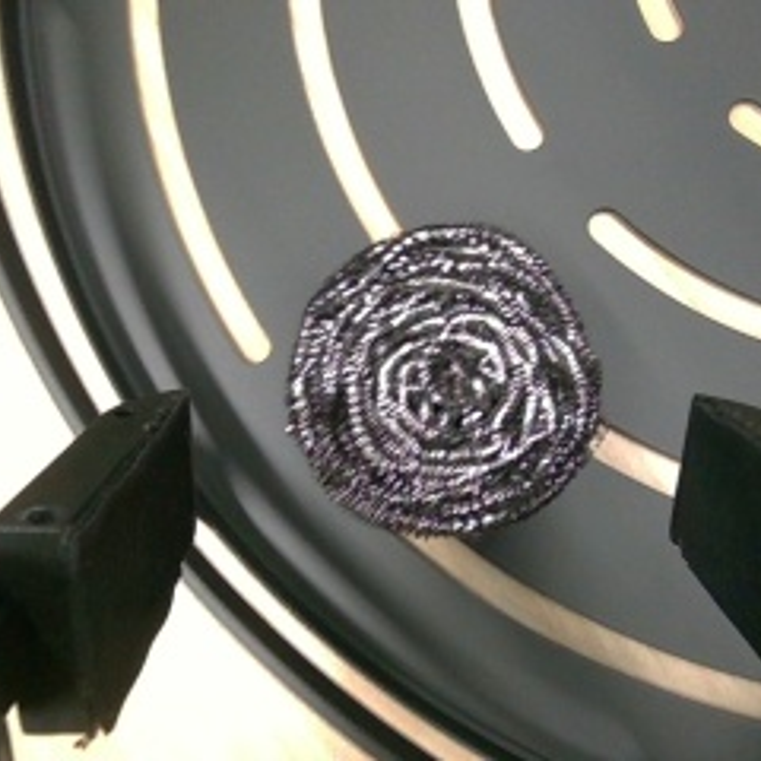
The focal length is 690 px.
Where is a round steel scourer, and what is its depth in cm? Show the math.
Location: (445, 375)
Edge pixels: (443, 226), (443, 534)
Apparent size = 534 − 226 = 308 px
Real size ≈ 5.6 cm
Depth = focal length × real size / apparent size = 690 × 5.6 / 308 = 12.5 cm
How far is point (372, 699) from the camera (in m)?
0.159
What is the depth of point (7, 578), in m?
0.065
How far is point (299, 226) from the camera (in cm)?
16.5
